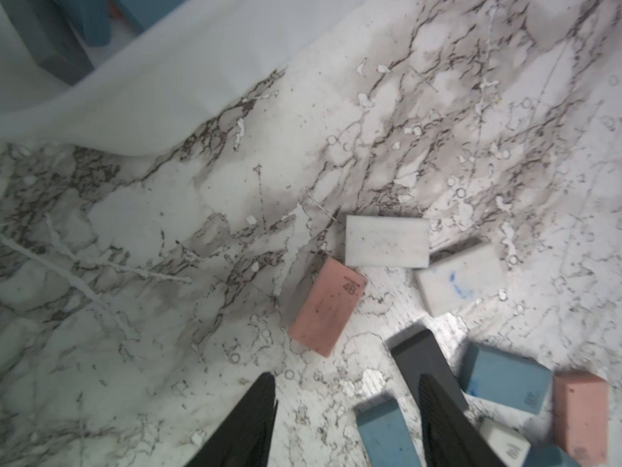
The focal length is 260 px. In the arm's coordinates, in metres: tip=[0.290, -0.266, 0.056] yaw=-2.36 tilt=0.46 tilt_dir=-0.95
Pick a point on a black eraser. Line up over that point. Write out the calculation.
Black eraser: pixel (421, 360)
Spot straight below the gripper: (336, 343)
Gap right in the picture ≈ 0.044 m
Gap up in the picture ≈ -0.010 m
Picture right, in the arm's axes = (cos(yaw), sin(yaw)) = (cos(-2.36), sin(-2.36)) = (-0.710, -0.704)
Picture up, in the arm's axes = (-sin(yaw), cos(yaw)) = (0.704, -0.710)
Move = gap right × picture right + gap up × picture up = 0.044 × (-0.710, -0.704) + (-0.010) × (0.704, -0.710) = (-0.038, -0.024) m
Goal = tip + move = (0.290, -0.266) + (-0.038, -0.024) = (0.252, -0.290) m
Distance to move = √((-0.038)² + (-0.024)²) = 0.045 m
Already lined up (within 0.02 m)? 0.045 ≥ 0.02, so no
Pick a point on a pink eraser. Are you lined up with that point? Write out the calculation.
Pink eraser: pixel (326, 307)
Spot straight below the gripper: (336, 343)
Gap right in the picture ≈ -0.006 m
Gap up in the picture ≈ 0.017 m
Picture right, in the arm's axes = (cos(yaw), sin(yaw)) = (cos(-2.36), sin(-2.36)) = (-0.710, -0.704)
Picture up, in the arm's axes = (-sin(yaw), cos(yaw)) = (0.704, -0.710)
Move = gap right × picture right + gap up × picture up = -0.006 × (-0.710, -0.704) + 0.017 × (0.704, -0.710) = (0.016, -0.008) m
Goal = tip + move = (0.290, -0.266) + (0.016, -0.008) = (0.306, -0.274) m
Distance to move = √(0.016² + (-0.008)²) = 0.018 m
Lined up (within 0.02 m)? 0.018 < 0.02, so yes
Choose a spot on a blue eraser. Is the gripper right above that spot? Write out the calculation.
Blue eraser: pixel (385, 432)
Spot straight below the gripper: (336, 343)
Gap right in the picture ≈ 0.024 m
Gap up in the picture ≈ -0.045 m
Picture right, in the arm's axes = (cos(yaw), sin(yaw)) = (cos(-2.36), sin(-2.36)) = (-0.710, -0.704)
Picture up, in the arm's axes = (-sin(yaw), cos(yaw)) = (0.704, -0.710)
Move = gap right × picture right + gap up × picture up = 0.024 × (-0.710, -0.704) + (-0.045) × (0.704, -0.710) = (-0.049, 0.015) m
Goal = tip + move = (0.290, -0.266) + (-0.049, 0.015) = (0.241, -0.251) m
Distance to move = √((-0.049)² + 0.015²) = 0.051 m
Lined up (within 0.02 m)? 0.051 ≥ 0.02, so no
